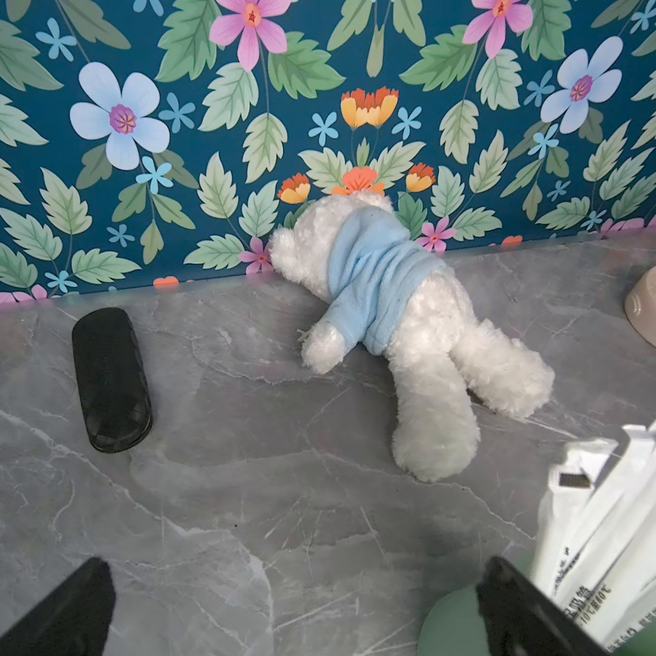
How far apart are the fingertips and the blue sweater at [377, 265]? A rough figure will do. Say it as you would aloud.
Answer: Thirty-two centimetres.
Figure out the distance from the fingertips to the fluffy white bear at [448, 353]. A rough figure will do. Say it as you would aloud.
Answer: Thirty-one centimetres.
